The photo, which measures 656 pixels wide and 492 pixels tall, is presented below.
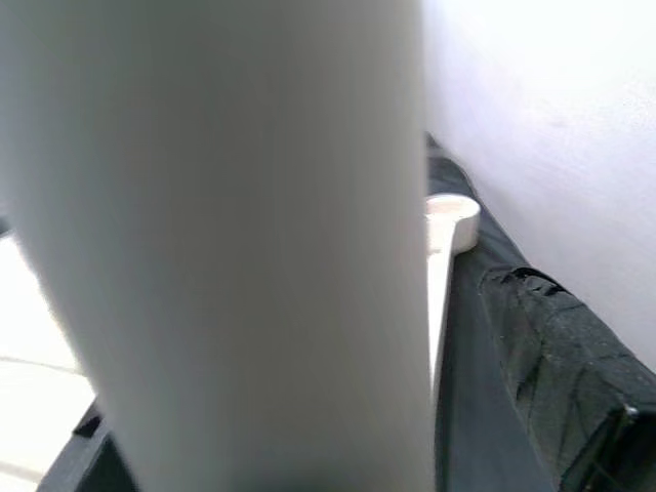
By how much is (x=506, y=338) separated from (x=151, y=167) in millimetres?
69

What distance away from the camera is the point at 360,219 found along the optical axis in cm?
5.8

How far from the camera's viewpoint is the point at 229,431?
61mm

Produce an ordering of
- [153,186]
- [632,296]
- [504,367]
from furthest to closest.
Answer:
[632,296] → [504,367] → [153,186]

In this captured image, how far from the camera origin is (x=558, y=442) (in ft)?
0.24

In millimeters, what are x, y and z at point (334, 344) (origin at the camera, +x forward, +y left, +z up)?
(60, -1, -15)

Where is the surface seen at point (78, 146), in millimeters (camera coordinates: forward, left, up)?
(47, 28, 11)

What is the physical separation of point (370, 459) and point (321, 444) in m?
0.01

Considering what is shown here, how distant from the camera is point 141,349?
0.188ft

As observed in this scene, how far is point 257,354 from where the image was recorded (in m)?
0.06

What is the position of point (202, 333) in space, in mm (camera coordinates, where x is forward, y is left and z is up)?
(55, 16, -12)

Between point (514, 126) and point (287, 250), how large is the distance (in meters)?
0.48

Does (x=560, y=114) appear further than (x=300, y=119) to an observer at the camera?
Yes

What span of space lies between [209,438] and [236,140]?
44 millimetres

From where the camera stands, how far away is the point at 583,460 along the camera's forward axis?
0.07m

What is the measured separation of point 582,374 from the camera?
0.06m

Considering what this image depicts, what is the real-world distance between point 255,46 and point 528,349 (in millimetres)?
65

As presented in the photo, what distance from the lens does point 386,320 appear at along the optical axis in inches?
2.57

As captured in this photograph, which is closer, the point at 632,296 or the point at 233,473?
the point at 233,473

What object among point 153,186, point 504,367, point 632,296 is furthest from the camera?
point 632,296

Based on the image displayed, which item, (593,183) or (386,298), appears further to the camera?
(593,183)

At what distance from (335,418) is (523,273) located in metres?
0.06

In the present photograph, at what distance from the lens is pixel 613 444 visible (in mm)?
62
